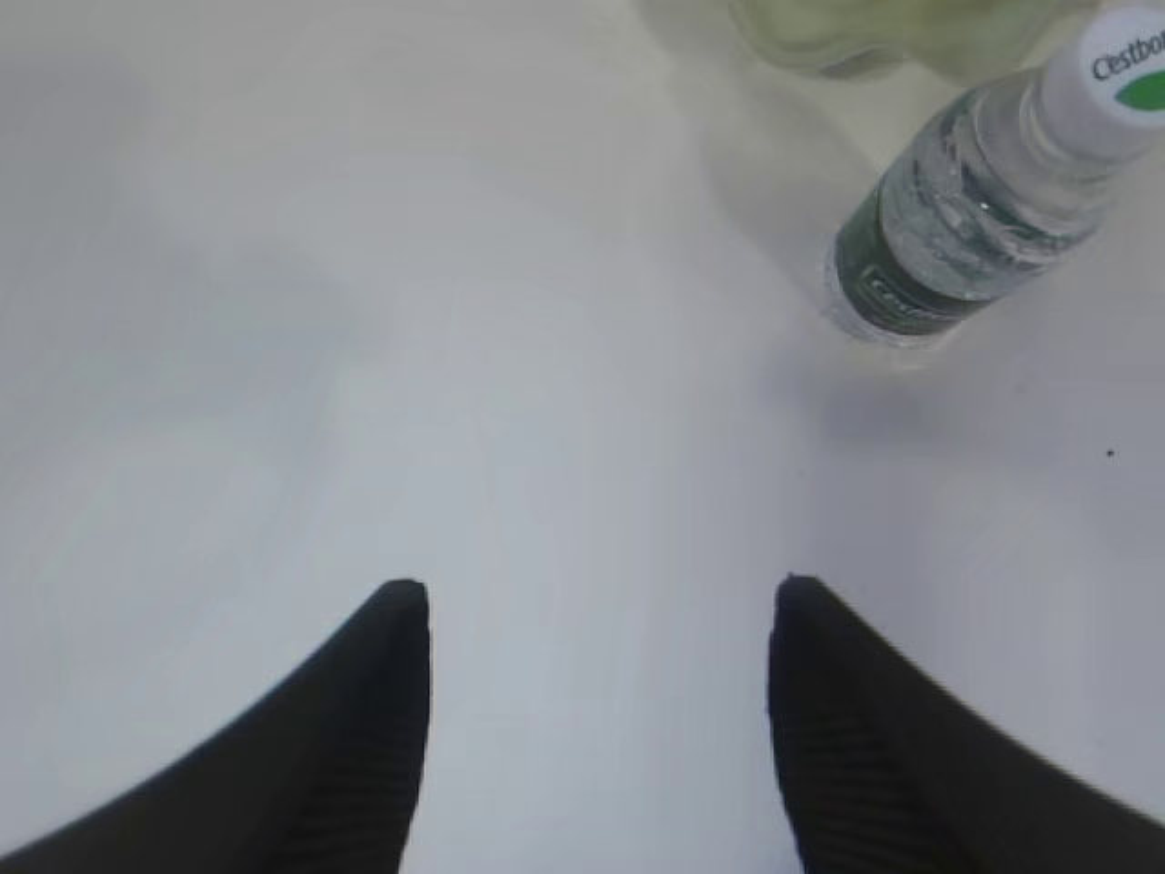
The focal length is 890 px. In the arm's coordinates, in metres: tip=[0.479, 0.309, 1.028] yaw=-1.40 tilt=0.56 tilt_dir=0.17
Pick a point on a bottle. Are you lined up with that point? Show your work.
Bottle: at (1002, 186)
Going straight down, the gripper lands at: (589, 598)
Error right in the image ~ 0.113 m
Error up in the image ~ 0.116 m
Image right, in the arm's axes = (cos(yaw), sin(yaw)) = (cos(-1.40), sin(-1.40)) = (0.170, -0.985)
Image up, in the arm's axes = (-sin(yaw), cos(yaw)) = (0.985, 0.170)
Move = error right * image right + error up * image up = 0.113 * (0.170, -0.985) + 0.116 * (0.985, 0.170) = (0.133, -0.092) m
Target = tip + move = (0.479, 0.309) + (0.133, -0.092) = (0.612, 0.217) m
Length of the move = sqrt(0.133**2 + (-0.092)**2) = 0.162 m
Lined up (within 0.02 m)? 0.162 >= 0.02, so no
